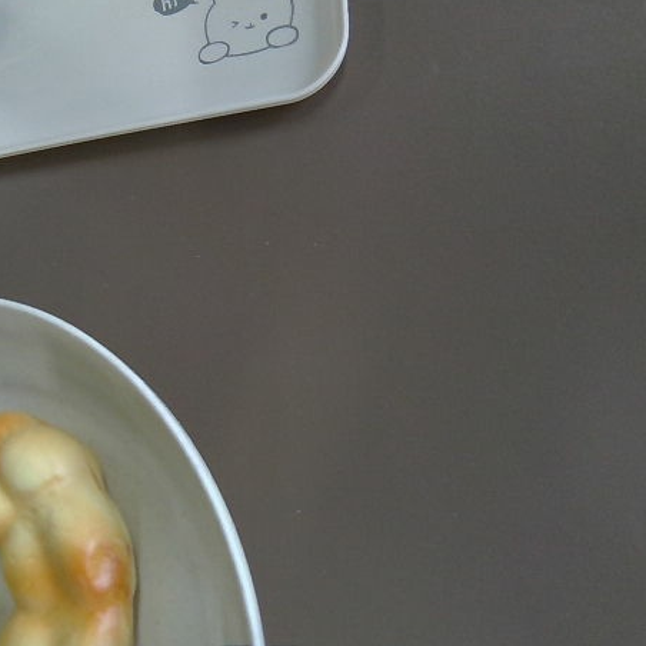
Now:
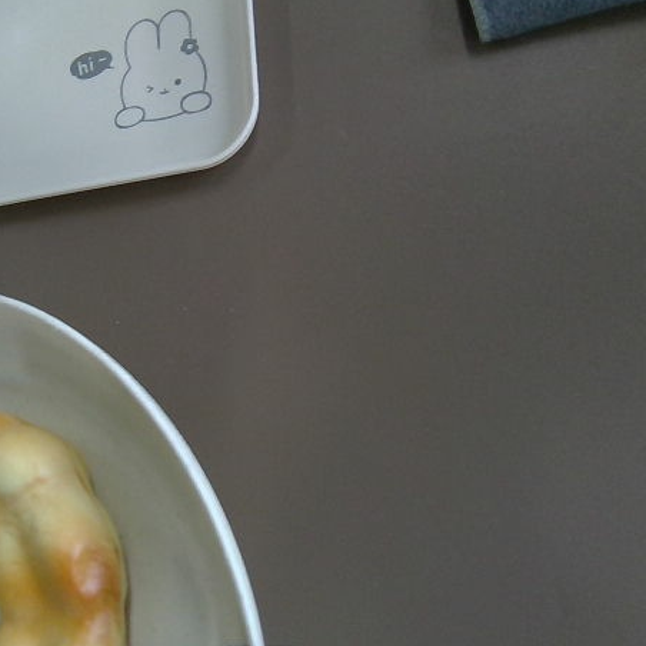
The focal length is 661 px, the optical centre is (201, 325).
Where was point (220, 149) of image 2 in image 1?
[307, 83]
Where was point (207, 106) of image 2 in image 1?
[294, 40]
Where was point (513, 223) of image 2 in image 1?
[612, 157]
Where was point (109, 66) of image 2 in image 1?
[193, 1]
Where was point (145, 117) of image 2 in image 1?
[229, 52]
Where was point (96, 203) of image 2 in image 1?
[177, 139]
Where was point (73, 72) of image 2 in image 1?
[156, 8]
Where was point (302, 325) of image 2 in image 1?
[386, 260]
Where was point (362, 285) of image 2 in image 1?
[450, 219]
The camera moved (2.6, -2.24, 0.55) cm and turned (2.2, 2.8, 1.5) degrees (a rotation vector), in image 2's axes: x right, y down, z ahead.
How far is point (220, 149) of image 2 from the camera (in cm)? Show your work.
Same point in image 1: (307, 83)
Lens distortion: small
With the camera's turn undone = (307, 83) rotated by (-2.2, -2.8, -1.5) degrees = (267, 111)
Parallax in x = 267 - 220 = 47 px
Pixels from centre = 267 - 201 = 66 px
Depth = (focal length × move right - pixels from centre × move ahead) / parallax = (661 × 2.6 - 66 × 0.55) / 47 = (1718.6 - 36.3) / 47 = 1682.3 / 47 = 35.8 cm
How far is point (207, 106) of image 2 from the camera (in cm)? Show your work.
Same point in image 1: (294, 40)
Lens distortion: small
With the camera's turn undone = (294, 40) rotated by (-2.2, -2.8, -1.5) degrees = (253, 69)
Parallax in x = 253 - 207 = 46 px
Pixels from centre = 253 - 201 = 52 px
Depth = (focal length × move right - pixels from centre × move ahead) / parallax = (661 × 2.6 - 52 × 0.55) / 46 = (1718.6 - 28.6) / 46 = 1690 / 46 = 36.7 cm
